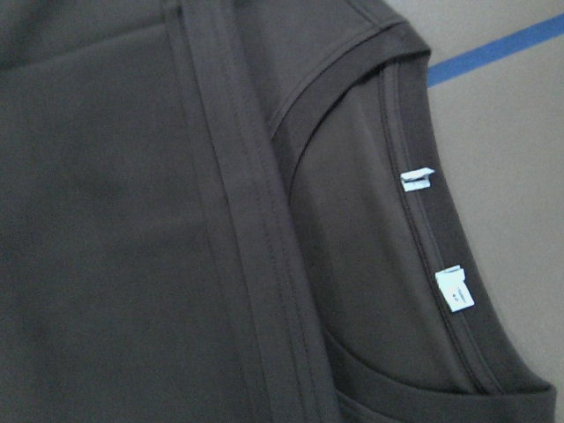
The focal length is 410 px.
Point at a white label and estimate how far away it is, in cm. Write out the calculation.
Pixel: (451, 278)
Edge pixels: (448, 269), (461, 308)
Size in pixels = √((461 − 448)² + (308 − 269)²) = 41 px
True size ≈ 1.9 cm
Depth = focal length × true size / size in pixels = 410 × 1.9 / 41 = 19.0 cm
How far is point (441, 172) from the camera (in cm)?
19.7
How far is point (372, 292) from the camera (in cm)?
19.1
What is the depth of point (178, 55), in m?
0.21
